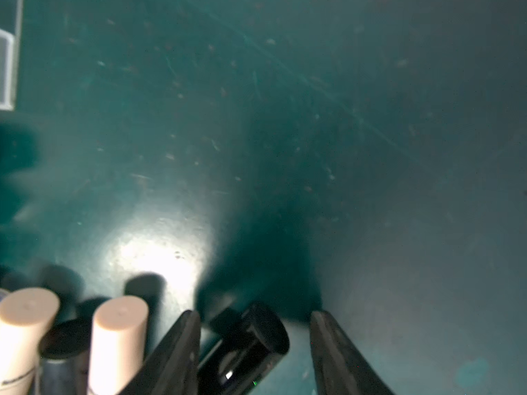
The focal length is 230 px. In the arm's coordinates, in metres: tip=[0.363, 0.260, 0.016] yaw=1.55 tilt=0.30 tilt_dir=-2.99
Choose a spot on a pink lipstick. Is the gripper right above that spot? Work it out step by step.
Pink lipstick: at (116, 342)
Going straight down, the gripper lands at: (251, 325)
Gap right in the picture ≈ -0.050 m
Gap up in the picture ≈ -0.001 m
Picture right, in the arm's axes = (cos(yaw), sin(yaw)) = (cos(1.55), sin(1.55)) = (0.021, 1.000)
Picture up, in the arm's axes = (-sin(yaw), cos(yaw)) = (-1.000, 0.021)
Move = gap right × picture right + gap up × picture up = -0.050 × (0.021, 1.000) + (-0.001) × (-1.000, 0.021) = (0.000, -0.050) m
New position = tip + move = (0.363, 0.260) + (0.000, -0.050) = (0.363, 0.210) m
Distance to move = √(0.000² + (-0.050)²) = 0.050 m
Lined up (within 0.02 m)? 0.050 ≥ 0.02, so no
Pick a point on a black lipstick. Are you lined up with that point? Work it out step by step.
Black lipstick: at (244, 349)
Going straight down, the gripper lands at: (251, 325)
Gap right in the picture ≈ -0.001 m
Gap up in the picture ≈ 0.004 m
Picture right, in the arm's axes = (cos(yaw), sin(yaw)) = (cos(1.55), sin(1.55)) = (0.021, 1.000)
Picture up, in the arm's axes = (-sin(yaw), cos(yaw)) = (-1.000, 0.021)
Move = gap right × picture right + gap up × picture up = -0.001 × (0.021, 1.000) + 0.004 × (-1.000, 0.021) = (-0.004, -0.001) m
New position = tip + move = (0.363, 0.260) + (-0.004, -0.001) = (0.359, 0.259) m
Distance to move = √((-0.004)² + (-0.001)²) = 0.004 m
Lined up (within 0.02 m)? 0.004 < 0.02, so yes
